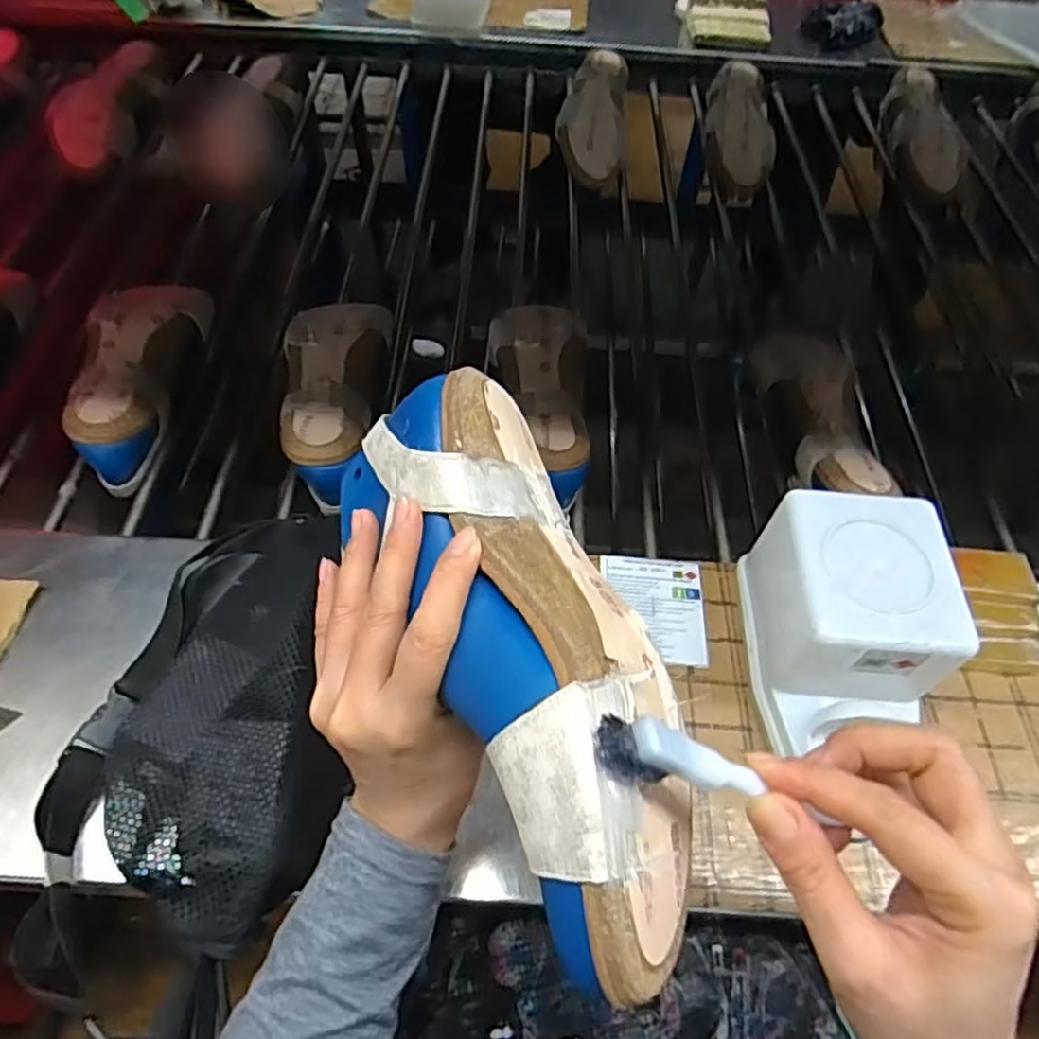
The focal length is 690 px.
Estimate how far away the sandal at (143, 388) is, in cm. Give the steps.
Endpoints: (197, 288), (106, 491)
Physical size ≈ 21.0 cm
Apparent size = √((197 - 106)² + (491 - 288)²) = 222 px
Distance = focal length · physical size / apparent size = 690 · 21.0 / 222 = 65.3 cm
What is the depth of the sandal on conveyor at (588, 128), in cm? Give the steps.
Endpoints: (595, 49), (589, 189)
Physical size ≈ 19.1 cm
Apparent size = √((595 - 589)² + (189 - 49)²) = 140 px
Distance = focal length · physical size / apparent size = 690 · 19.1 / 140 = 94.1 cm
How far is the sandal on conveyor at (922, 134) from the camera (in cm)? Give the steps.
Endpoints: (894, 75), (948, 201)
Physical size ≈ 19.0 cm
Apparent size = √((948 - 894)² + (201 - 75)²) = 137 px
Distance = focal length · physical size / apparent size = 690 · 19.0 / 137 = 95.7 cm
